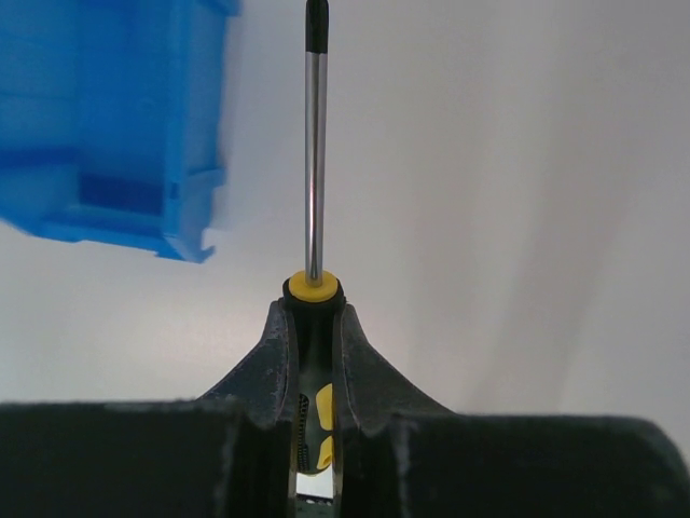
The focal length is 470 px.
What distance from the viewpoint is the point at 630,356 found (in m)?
0.434

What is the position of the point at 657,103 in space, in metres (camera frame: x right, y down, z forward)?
(0.246, -0.123, 0.376)

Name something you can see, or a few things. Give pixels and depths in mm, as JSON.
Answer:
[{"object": "bin", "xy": [94, 120], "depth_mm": 395}, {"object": "screwdriver", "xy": [315, 162], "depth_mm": 123}]

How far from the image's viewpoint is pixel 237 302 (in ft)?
1.435

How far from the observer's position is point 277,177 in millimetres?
404

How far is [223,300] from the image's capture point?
437 mm

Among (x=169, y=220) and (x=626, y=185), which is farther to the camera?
(x=626, y=185)

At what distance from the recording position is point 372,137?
1.286 feet

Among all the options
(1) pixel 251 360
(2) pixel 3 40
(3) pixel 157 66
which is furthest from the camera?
(3) pixel 157 66

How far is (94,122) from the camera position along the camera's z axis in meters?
0.396

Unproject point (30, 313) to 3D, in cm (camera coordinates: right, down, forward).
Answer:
(-31.7, 5.5, 45.0)

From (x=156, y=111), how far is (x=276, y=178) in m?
0.117

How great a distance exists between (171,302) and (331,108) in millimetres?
235

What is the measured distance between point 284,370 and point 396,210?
1.079 ft

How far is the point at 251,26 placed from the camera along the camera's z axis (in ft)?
1.222

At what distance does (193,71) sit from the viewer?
0.973ft

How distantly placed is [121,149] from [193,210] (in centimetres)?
12.1

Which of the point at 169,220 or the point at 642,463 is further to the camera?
the point at 169,220
